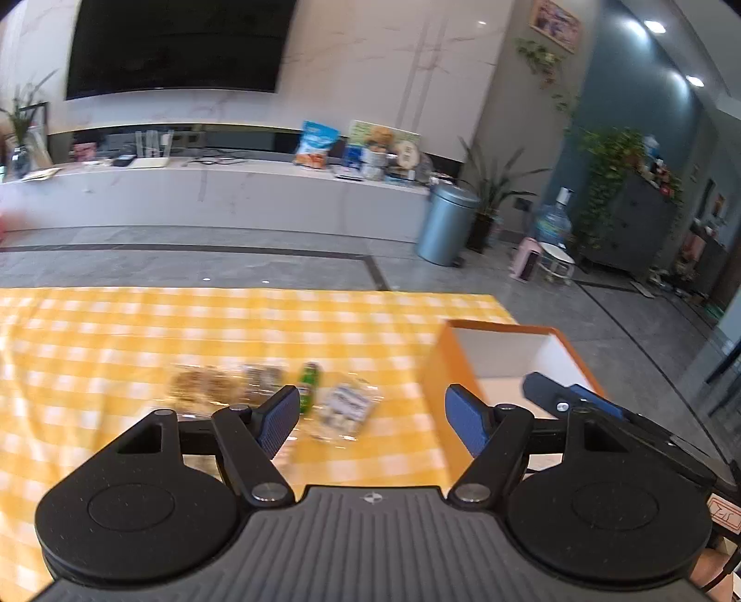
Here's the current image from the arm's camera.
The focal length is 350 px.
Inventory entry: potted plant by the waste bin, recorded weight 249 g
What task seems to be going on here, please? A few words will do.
Putting small packaged items into a box
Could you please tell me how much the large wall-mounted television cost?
I can't tell the television's price from the photo.
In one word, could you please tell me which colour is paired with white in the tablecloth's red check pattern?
Yellow, not red
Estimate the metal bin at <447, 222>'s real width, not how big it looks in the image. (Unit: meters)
0.232 meters.
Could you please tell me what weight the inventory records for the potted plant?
The inventory records a weight of 249 g for the potted plant.
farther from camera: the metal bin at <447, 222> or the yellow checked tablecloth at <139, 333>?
The metal bin.
